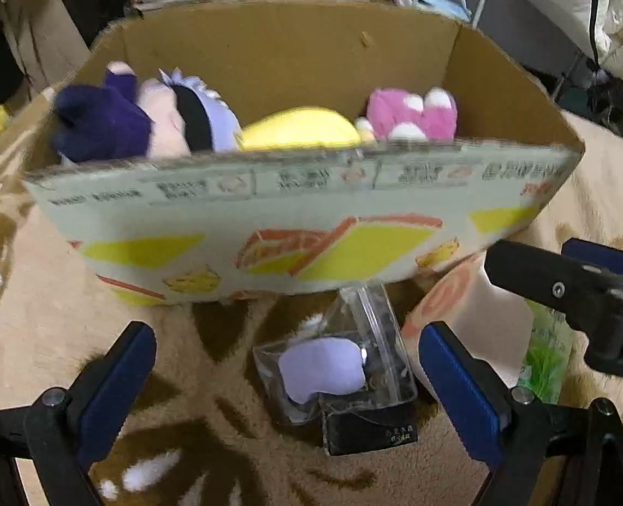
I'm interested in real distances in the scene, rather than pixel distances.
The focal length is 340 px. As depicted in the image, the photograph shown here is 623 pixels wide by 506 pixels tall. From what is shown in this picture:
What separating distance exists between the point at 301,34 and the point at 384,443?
0.790 ft

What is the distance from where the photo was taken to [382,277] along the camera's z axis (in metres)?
0.186

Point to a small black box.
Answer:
(369, 437)

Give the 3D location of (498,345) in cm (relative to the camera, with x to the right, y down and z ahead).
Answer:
(8.4, 4.3, 13.1)

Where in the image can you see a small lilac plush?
(326, 366)

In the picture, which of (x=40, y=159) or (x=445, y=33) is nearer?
(x=40, y=159)

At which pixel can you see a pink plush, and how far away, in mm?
(413,115), 205 mm

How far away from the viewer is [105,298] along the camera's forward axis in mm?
175

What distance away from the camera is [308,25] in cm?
18.0

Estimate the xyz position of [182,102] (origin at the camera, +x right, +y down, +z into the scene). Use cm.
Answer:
(-6.2, -7.2, 14.2)

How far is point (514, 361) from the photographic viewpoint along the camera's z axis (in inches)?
5.22

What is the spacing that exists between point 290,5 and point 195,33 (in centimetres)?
6.2

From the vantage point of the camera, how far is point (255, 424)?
15.8cm

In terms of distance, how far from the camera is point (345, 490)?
0.485ft

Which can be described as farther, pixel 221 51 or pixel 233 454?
pixel 221 51

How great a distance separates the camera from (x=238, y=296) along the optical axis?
17.8 centimetres

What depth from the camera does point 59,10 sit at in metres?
0.491

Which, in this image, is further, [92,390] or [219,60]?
[219,60]

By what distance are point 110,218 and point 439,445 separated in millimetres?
198

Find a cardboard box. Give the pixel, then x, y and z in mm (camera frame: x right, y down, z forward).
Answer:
(293,224), at (-7, -11, 125)

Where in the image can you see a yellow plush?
[301,129]

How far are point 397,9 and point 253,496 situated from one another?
0.305 meters
